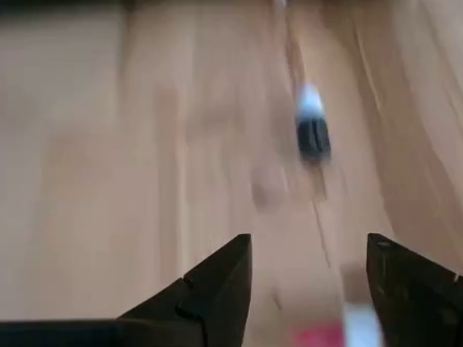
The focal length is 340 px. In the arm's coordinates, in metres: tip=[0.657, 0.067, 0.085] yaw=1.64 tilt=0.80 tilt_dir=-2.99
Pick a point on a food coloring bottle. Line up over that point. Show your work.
Food coloring bottle: pixel (313, 124)
Where the gripper would land: (313, 286)
Offset right in the image ≈ 0.004 m
Offset up in the image ≈ 0.088 m
Image right, in the arm's axes = (cos(yaw), sin(yaw)) = (cos(1.64), sin(1.64)) = (-0.069, 0.998)
Image up, in the arm's axes = (-sin(yaw), cos(yaw)) = (-0.998, -0.069)
Move = offset right * image right + offset up * image up = 0.004 * (-0.069, 0.998) + 0.088 * (-0.998, -0.069) = (-0.088, -0.002) m
Goal = tip + move = (0.657, 0.067) + (-0.088, -0.002) = (0.569, 0.065) m
Length of the move = sqrt((-0.088)^2 + (-0.002)^2) = 0.088 m
Lined up before moving (within 0.02 m)? 0.088 >= 0.02, so no
